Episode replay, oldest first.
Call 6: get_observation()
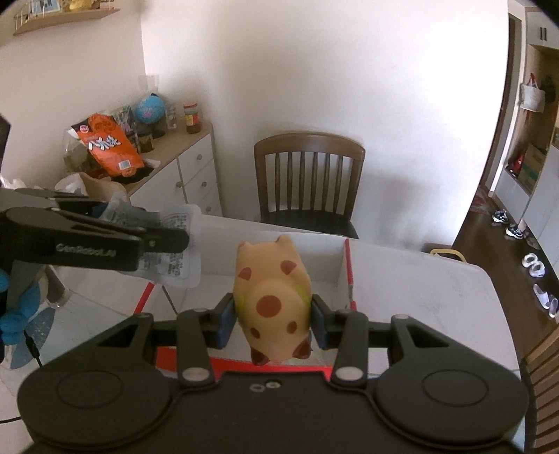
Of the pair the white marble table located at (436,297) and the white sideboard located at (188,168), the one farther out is the white sideboard.
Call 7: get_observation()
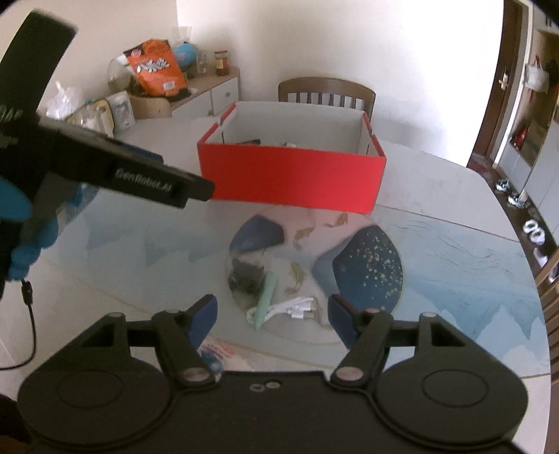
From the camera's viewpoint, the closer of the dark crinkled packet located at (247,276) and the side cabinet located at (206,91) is the dark crinkled packet.
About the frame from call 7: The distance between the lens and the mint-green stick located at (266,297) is 27.1 cm.
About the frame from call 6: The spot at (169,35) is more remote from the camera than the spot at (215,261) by 29.4 cm.
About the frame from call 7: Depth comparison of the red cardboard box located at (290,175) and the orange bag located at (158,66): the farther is the orange bag.
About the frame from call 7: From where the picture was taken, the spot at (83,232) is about 35.3 cm away.
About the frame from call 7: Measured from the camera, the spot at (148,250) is 33.3 cm away.
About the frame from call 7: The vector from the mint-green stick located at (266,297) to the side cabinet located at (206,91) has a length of 87.7 cm.
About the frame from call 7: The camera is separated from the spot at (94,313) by 25.9 cm.
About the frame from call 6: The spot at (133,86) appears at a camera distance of 80.5 cm.
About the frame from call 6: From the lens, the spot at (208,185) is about 107.0 cm away.
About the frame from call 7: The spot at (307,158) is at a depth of 32.3 cm.
